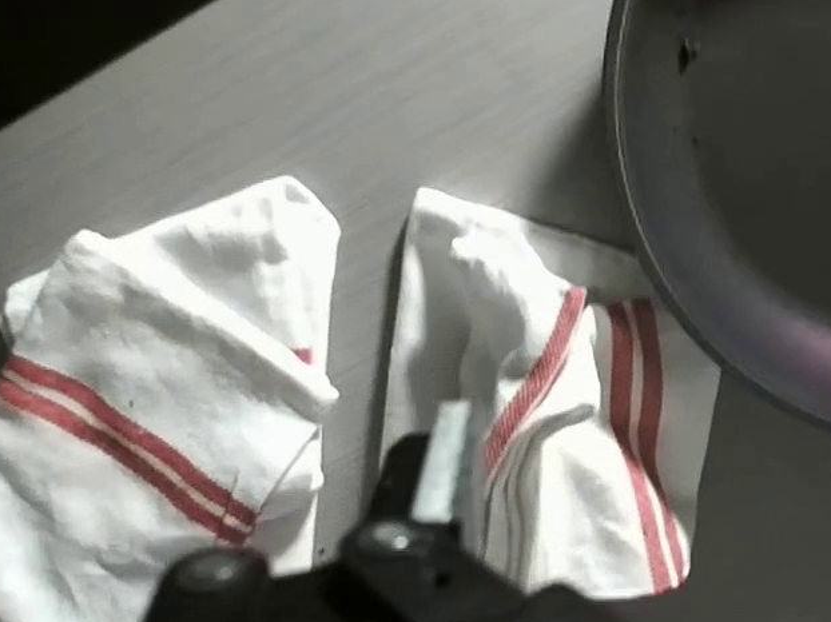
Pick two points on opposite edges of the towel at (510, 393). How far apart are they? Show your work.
True size ≈ 15.5 cm
Opposite edges: (388, 375), (710, 425)
Size in pixels = √((710 − 388)² + (425 − 375)²) = 326 px
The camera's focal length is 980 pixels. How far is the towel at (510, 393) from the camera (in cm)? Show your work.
Distance = focal length × true size / size in pixels = 980 × 15.5 / 326 = 46.6 cm
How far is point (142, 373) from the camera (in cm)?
45.4
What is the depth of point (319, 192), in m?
0.462
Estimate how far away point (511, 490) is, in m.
0.436
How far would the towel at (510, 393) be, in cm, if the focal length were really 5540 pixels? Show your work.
Distance = focal length × true size / size in pixels = 5540 × 15.5 / 326 = 263.4 cm
